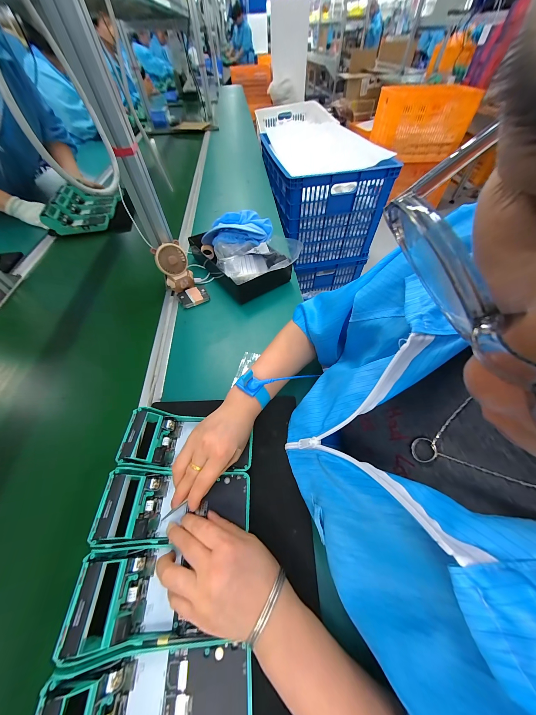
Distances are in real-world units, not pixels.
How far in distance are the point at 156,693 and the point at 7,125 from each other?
1.408 metres

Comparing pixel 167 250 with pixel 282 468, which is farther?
pixel 167 250

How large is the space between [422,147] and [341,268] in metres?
1.497

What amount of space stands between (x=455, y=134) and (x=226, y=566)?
9.238 feet

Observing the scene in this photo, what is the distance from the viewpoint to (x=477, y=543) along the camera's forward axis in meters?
0.119

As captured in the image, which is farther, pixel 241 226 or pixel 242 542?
pixel 241 226

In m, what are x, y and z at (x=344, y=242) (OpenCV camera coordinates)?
(0.370, -0.557, 1.102)

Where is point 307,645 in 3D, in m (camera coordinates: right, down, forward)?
(0.035, 0.255, 0.201)

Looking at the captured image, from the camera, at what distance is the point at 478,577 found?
0.107 metres

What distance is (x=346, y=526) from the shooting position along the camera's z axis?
20.0cm

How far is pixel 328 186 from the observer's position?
2.889ft

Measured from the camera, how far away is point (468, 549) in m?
0.117

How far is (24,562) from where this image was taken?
0.494 metres

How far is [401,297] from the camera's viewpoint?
0.225 m

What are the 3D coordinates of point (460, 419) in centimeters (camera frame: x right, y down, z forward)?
(13.9, 4.5, 16.4)

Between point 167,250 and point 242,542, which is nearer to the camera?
point 242,542

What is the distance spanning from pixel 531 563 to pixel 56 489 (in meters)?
0.848

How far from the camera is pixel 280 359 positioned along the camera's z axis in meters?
0.358

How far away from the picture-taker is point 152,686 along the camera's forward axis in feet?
0.713

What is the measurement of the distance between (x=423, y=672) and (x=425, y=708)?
0.012m

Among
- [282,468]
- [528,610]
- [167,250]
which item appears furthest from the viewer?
[167,250]

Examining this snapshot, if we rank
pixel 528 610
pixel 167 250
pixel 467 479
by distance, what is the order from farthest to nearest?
pixel 167 250, pixel 467 479, pixel 528 610

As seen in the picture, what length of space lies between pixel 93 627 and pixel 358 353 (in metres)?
0.411
